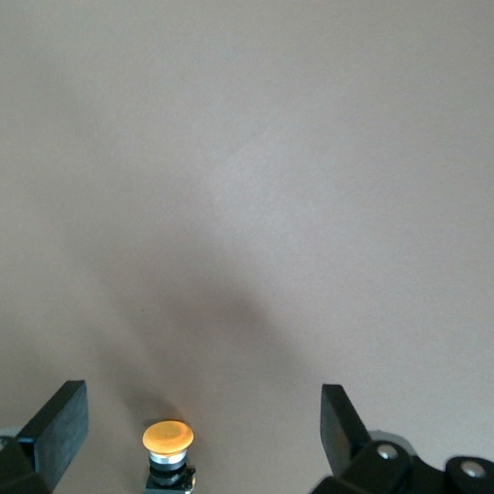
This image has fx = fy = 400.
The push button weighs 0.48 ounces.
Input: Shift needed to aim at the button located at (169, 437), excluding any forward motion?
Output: 37 mm to the left and 99 mm down
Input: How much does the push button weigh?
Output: The push button weighs 0.48 ounces.
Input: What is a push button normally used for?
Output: Pressing to trigger something
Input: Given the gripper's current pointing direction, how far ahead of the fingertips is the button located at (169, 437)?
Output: 126 mm
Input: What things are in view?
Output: A yellow-orange push button, two black gripper fingers with metal screws, and a plain grey surface.
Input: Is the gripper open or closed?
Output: The gripper is open.
